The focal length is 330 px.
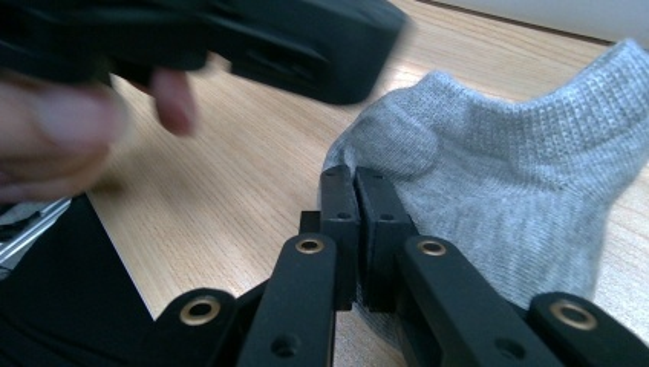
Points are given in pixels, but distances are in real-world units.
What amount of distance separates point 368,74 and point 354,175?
0.121ft

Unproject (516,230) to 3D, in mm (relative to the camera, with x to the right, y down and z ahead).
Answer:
(50, 12, 86)

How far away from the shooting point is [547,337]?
0.053 m

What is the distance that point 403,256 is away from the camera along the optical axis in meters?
0.070

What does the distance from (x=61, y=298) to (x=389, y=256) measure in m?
0.140

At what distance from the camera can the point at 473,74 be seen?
147 millimetres

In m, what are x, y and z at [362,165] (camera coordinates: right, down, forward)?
(0.012, -0.005, 0.105)

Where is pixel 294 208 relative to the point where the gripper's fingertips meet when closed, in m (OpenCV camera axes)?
(-0.020, 0.004, 0.020)

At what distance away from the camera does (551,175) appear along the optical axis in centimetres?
8.9

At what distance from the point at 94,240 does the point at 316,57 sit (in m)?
0.139

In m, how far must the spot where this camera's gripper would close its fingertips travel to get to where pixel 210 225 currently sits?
0.062

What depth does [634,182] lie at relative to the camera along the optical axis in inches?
3.86

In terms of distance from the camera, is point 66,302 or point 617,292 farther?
point 66,302

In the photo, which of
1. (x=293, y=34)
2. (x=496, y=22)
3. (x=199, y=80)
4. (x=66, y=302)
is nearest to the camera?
(x=293, y=34)

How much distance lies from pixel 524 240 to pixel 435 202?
2.4cm

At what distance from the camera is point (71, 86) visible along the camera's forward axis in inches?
2.59

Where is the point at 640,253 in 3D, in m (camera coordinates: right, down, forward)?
(0.091, 0.020, 0.095)

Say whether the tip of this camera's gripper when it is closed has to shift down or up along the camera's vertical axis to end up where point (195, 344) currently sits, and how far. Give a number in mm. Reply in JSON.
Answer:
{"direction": "down", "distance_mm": 18}

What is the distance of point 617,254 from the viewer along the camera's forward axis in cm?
9.4

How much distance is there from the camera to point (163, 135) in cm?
17.7

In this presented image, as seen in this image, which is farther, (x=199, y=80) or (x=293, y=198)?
(x=199, y=80)

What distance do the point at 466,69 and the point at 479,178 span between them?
0.247 feet

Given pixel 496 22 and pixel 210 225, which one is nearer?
pixel 210 225

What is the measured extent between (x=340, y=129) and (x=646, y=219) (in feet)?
0.354

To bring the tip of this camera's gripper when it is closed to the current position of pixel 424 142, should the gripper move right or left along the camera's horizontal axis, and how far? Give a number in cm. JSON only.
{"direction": "right", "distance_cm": 2.1}

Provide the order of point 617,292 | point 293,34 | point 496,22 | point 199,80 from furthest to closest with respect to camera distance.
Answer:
point 199,80 → point 496,22 → point 617,292 → point 293,34

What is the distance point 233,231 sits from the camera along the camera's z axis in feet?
0.438
